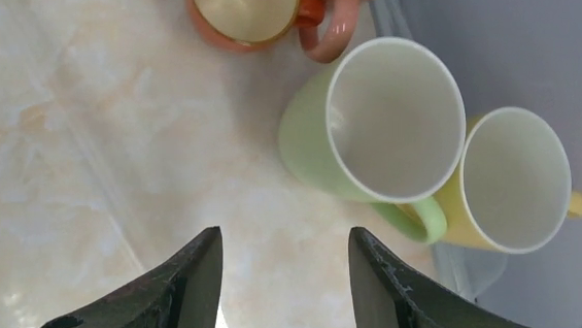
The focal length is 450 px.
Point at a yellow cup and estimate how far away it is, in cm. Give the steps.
Position in the image: (505, 198)
Edge pixels: (470, 121), (529, 251)
Size in the image = sqrt((529 - 470)^2 + (251 - 121)^2) = 143 px
True size ≈ 8.1 cm
Depth = focal length * true size / size in the image = 450 * 8.1 / 143 = 25.5 cm
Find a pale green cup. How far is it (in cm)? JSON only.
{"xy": [372, 126], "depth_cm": 29.7}
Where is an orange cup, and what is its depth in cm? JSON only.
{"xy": [247, 4], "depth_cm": 29.0}
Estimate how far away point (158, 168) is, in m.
0.277
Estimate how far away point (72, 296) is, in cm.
25.5
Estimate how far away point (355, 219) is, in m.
0.324
